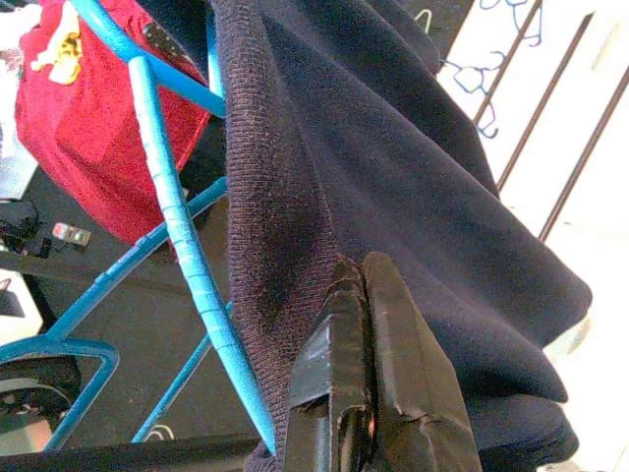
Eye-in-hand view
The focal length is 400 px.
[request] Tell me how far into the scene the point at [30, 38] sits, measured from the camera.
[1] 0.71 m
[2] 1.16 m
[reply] [2]
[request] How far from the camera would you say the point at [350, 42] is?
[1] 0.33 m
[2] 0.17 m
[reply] [2]
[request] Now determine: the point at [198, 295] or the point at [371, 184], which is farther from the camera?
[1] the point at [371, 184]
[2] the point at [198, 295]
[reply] [1]
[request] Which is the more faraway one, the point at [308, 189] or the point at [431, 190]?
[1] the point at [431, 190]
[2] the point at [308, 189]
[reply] [1]
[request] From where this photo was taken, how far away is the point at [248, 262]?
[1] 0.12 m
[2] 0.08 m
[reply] [2]
